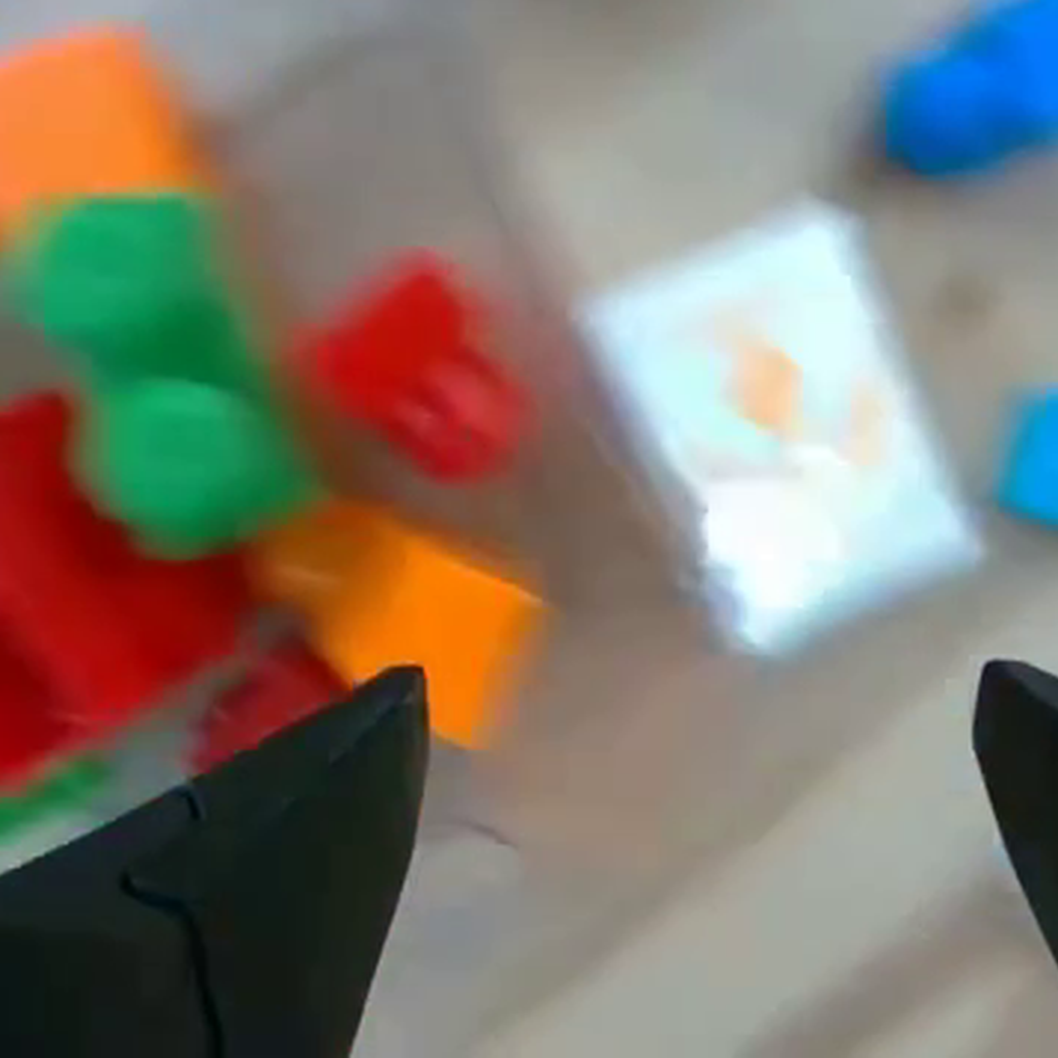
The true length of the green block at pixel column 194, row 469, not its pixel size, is 2.4 inches.
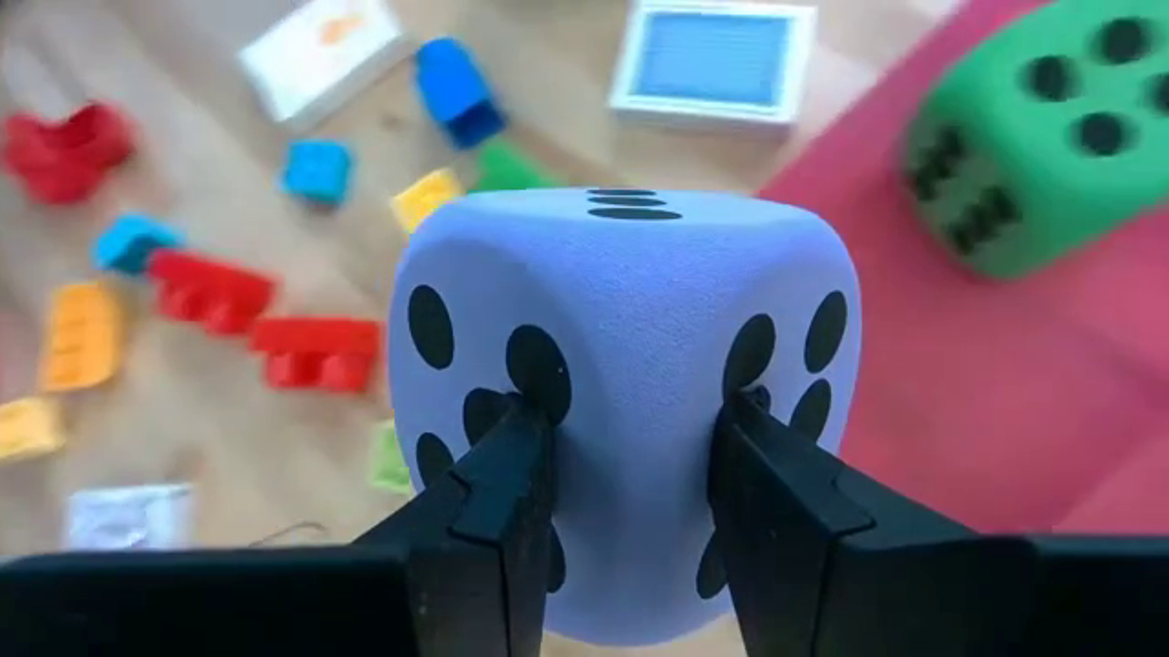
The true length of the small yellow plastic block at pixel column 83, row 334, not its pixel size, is 2.5 inches.
